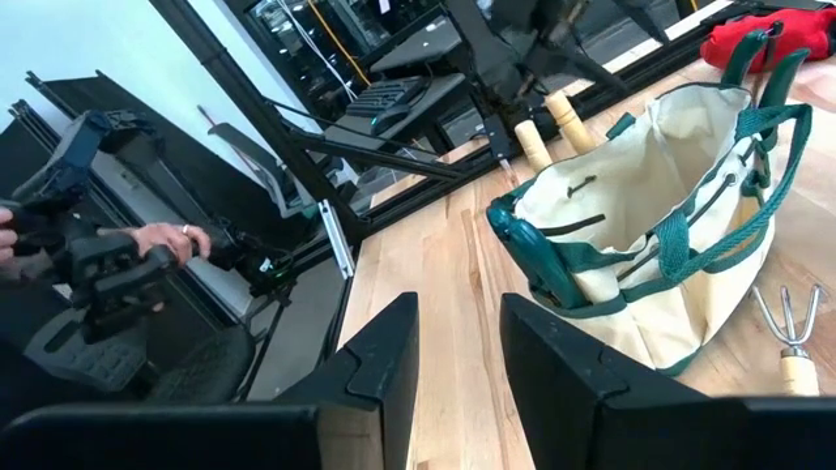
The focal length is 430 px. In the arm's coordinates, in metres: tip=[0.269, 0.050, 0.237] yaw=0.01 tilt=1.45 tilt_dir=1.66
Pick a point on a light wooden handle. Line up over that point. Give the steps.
Light wooden handle: pixel (558, 105)
Where the gripper would land: below the image
Offset right in the image ~ 0.090 m
Offset up in the image ~ 0.332 m
Image right, in the arm's axes = (cos(yaw), sin(yaw)) = (cos(0.01), sin(0.01)) = (1.000, 0.010)
Image up, in the arm's axes = (-sin(yaw), cos(yaw)) = (-0.010, 1.000)
Move = offset right * image right + offset up * image up = 0.090 * (1.000, 0.010) + 0.332 * (-0.010, 1.000) = (0.087, 0.333) m
Target = tip + move = (0.269, 0.050) + (0.087, 0.333) = (0.356, 0.383) m
Distance to move = sqrt(0.087**2 + 0.333**2) = 0.344 m
Already lined up (within 0.02 m)? 0.344 >= 0.02, so no
